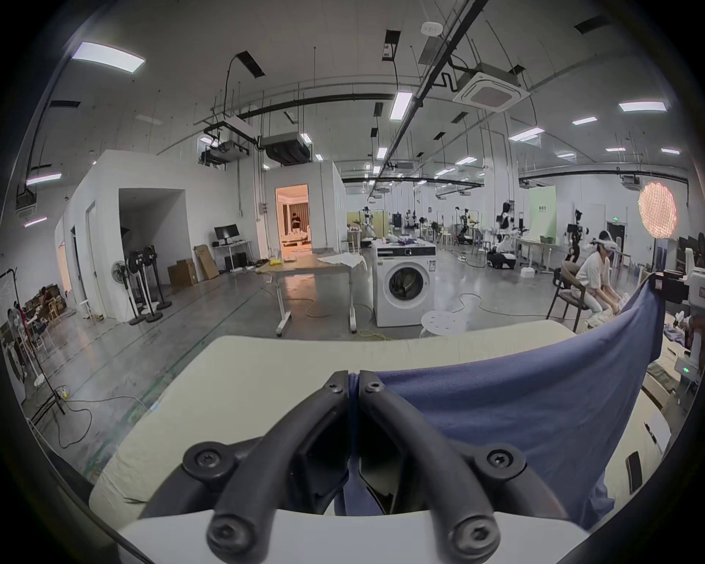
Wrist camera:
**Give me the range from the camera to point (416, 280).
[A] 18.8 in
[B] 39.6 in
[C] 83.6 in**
C

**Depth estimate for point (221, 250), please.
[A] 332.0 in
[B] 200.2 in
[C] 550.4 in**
B

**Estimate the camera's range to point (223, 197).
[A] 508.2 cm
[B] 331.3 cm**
A

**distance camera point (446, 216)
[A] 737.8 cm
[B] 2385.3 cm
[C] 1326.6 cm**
A

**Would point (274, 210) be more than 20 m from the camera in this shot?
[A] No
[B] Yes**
A

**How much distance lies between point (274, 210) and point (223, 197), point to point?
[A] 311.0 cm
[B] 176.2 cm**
B

